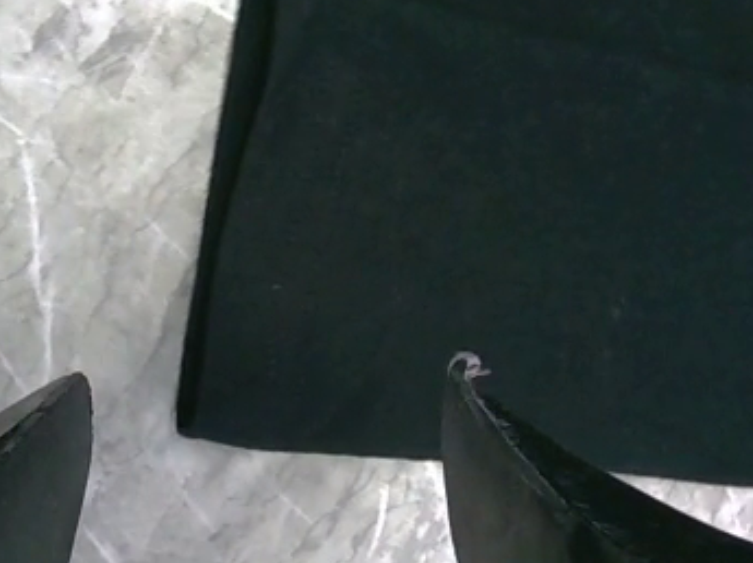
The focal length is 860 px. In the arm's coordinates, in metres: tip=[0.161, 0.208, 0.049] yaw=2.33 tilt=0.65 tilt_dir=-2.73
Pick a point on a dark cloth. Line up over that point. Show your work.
Dark cloth: at (631, 142)
Going straight down, the gripper lands at: (225, 330)
Gap right in the image ≈ 0.095 m
Gap up in the image ≈ 0.037 m
Image right, in the arm's axes = (cos(yaw), sin(yaw)) = (cos(2.33), sin(2.33)) = (-0.688, 0.725)
Image up, in the arm's axes = (-sin(yaw), cos(yaw)) = (-0.725, -0.688)
Move = gap right × image right + gap up × image up = 0.095 × (-0.688, 0.725) + 0.037 × (-0.725, -0.688) = (-0.092, 0.043) m
Target = tip + move = (0.161, 0.208) + (-0.092, 0.043) = (0.069, 0.251) m
Distance to move = √((-0.092)² + 0.043²) = 0.102 m
Already lined up (within 0.02 m)? 0.102 ≥ 0.02, so no
